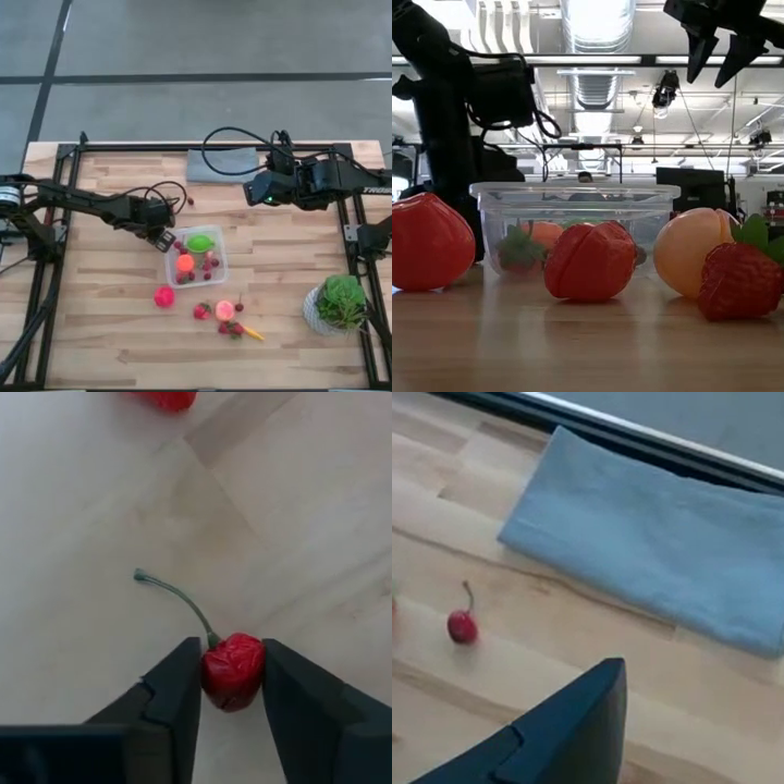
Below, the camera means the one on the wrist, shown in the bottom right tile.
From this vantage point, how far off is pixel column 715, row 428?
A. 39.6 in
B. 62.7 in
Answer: B
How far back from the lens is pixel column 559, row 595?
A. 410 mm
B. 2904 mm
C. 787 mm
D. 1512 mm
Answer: A
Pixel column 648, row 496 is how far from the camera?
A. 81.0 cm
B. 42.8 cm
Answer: B
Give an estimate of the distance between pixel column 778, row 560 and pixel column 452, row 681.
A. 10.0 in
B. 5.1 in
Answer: A
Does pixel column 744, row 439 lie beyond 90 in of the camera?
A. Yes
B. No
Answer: B
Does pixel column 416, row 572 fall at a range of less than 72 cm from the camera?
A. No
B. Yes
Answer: B
